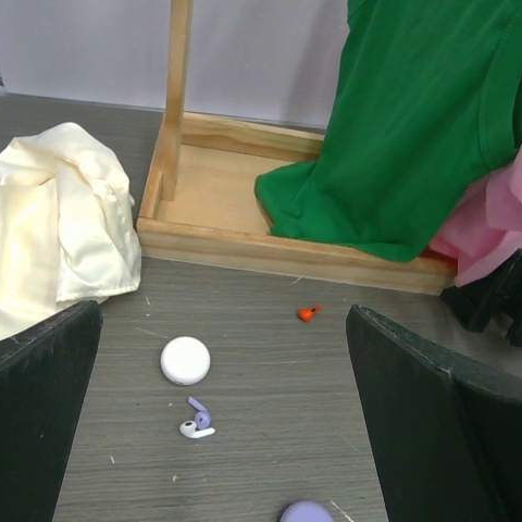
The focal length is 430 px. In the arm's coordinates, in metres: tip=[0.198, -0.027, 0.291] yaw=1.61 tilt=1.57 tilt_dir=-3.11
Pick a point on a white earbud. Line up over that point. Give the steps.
White earbud: pixel (188, 429)
Spot straight below the gripper: (171, 488)
Offset right in the picture ≈ 0.010 m
Offset up in the picture ≈ 0.049 m
Picture right, in the arm's axes = (cos(yaw), sin(yaw)) = (cos(1.61), sin(1.61)) = (-0.039, 0.999)
Picture up, in the arm's axes = (-sin(yaw), cos(yaw)) = (-0.999, -0.039)
Move = offset right × picture right + offset up × picture up = 0.010 × (-0.039, 0.999) + 0.049 × (-0.999, -0.039) = (-0.049, 0.008) m
Target = tip + move = (0.198, -0.027) + (-0.049, 0.008) = (0.149, -0.019) m
Distance to move = √((-0.049)² + 0.008²) = 0.050 m
Lined up to begin with (within 0.02 m)? 0.050 ≥ 0.02, so no
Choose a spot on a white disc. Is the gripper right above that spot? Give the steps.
White disc: pixel (186, 359)
Spot straight below the gripper: (171, 488)
Offset right in the picture ≈ 0.003 m
Offset up in the picture ≈ 0.112 m
Picture right, in the arm's axes = (cos(yaw), sin(yaw)) = (cos(1.61), sin(1.61)) = (-0.039, 0.999)
Picture up, in the arm's axes = (-sin(yaw), cos(yaw)) = (-0.999, -0.039)
Move = offset right × picture right + offset up × picture up = 0.003 × (-0.039, 0.999) + 0.112 × (-0.999, -0.039) = (-0.112, -0.001) m
Target = tip + move = (0.198, -0.027) + (-0.112, -0.001) = (0.086, -0.028) m
Distance to move = √((-0.112)² + (-0.001)²) = 0.112 m
Lined up (within 0.02 m)? 0.112 ≥ 0.02, so no
